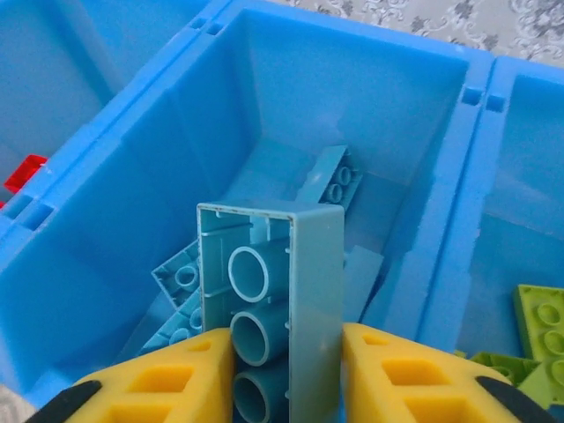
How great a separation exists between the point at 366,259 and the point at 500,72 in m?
0.118

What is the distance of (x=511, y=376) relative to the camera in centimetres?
17.2

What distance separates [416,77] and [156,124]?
0.143 m

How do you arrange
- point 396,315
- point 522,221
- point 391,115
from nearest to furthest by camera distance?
point 396,315
point 391,115
point 522,221

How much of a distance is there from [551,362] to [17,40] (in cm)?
39.4

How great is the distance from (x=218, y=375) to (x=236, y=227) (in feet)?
0.118

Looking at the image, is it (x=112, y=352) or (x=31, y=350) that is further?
(x=112, y=352)

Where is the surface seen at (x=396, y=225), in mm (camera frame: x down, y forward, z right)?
(9, 231, 76)

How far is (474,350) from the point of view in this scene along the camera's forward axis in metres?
0.205

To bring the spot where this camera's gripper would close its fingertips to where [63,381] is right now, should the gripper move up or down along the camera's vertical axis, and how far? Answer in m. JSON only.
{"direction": "down", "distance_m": 0.043}

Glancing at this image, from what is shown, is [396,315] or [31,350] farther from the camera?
[31,350]

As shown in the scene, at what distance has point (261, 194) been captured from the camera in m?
0.269

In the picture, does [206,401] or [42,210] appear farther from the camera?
[42,210]

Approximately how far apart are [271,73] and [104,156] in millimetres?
129

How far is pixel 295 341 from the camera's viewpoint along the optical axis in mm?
73

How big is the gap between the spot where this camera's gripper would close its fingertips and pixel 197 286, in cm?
13.0

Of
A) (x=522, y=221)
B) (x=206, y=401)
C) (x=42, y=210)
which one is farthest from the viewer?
(x=522, y=221)

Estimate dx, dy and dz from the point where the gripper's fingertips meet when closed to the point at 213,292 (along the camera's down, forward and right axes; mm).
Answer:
(-15, -5, -19)

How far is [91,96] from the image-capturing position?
11.92 inches

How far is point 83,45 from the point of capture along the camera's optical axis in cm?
28.0

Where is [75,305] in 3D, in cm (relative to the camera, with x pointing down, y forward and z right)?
(4.5, 16.5, -10.0)

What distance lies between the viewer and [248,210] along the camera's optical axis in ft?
0.255

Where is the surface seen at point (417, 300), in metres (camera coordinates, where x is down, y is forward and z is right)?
(0.029, 0.114, 0.044)

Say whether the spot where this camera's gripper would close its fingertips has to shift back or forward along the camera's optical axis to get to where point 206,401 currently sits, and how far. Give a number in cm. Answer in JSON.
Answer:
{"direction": "back", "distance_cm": 3.0}

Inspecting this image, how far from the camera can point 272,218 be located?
79 mm

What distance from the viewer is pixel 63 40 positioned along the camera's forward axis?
0.264 m

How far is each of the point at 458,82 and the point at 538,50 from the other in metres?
0.128
